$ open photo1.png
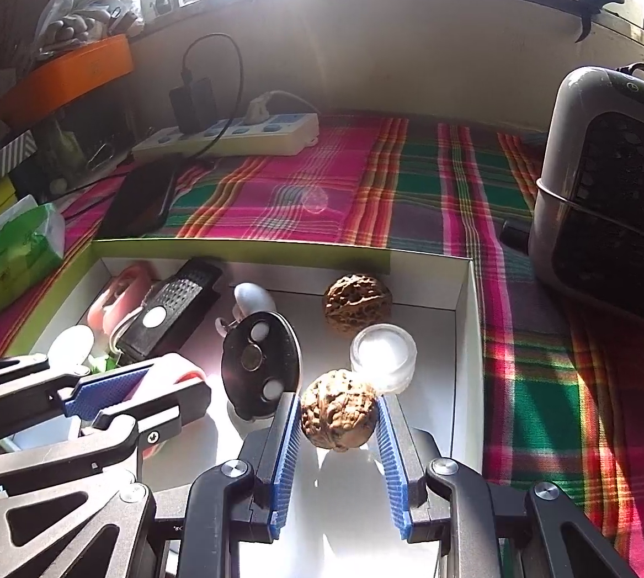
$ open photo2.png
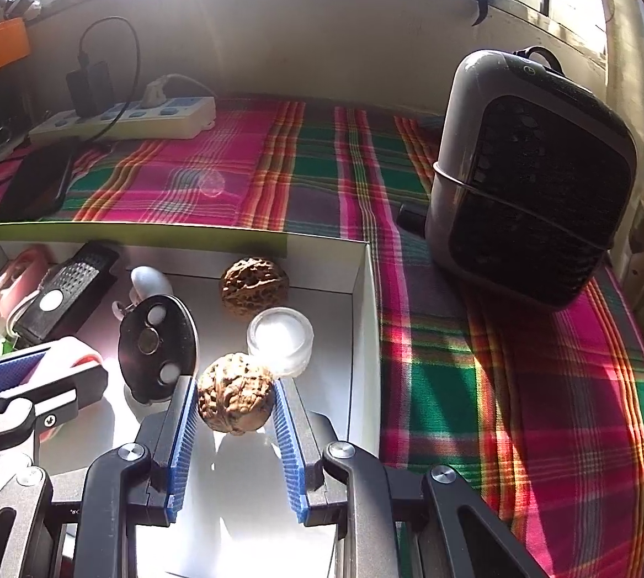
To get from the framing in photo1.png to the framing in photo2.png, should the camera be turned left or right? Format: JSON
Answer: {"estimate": "right"}
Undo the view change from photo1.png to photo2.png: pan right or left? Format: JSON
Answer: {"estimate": "left"}
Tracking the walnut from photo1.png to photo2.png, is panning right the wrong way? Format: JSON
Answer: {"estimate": "yes"}
